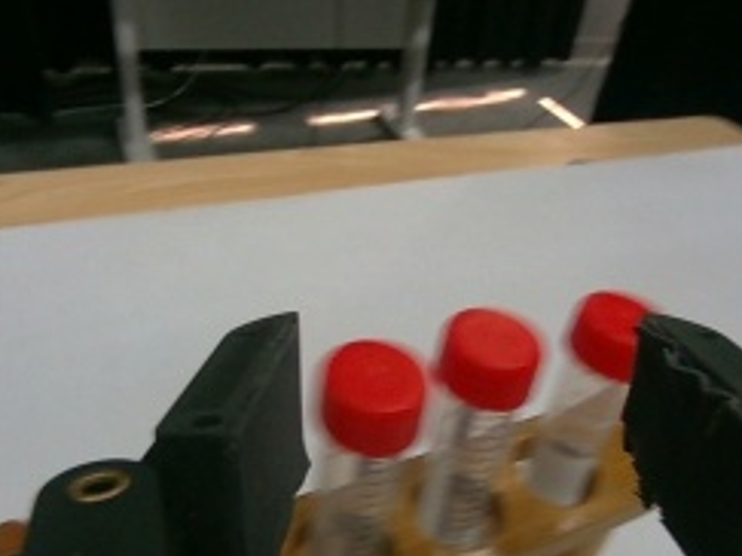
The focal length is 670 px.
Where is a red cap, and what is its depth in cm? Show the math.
Position in the image: (371, 395)
Opposite edges: (366, 453), (379, 343)
Apparent size = √((379 - 366)² + (453 - 343)²) = 111 px
True size ≈ 2.0 cm
Depth = focal length × true size / apparent size = 670 × 2.0 / 111 = 12.1 cm
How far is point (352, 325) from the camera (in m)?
0.33
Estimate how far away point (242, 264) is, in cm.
35.6
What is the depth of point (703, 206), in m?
0.50
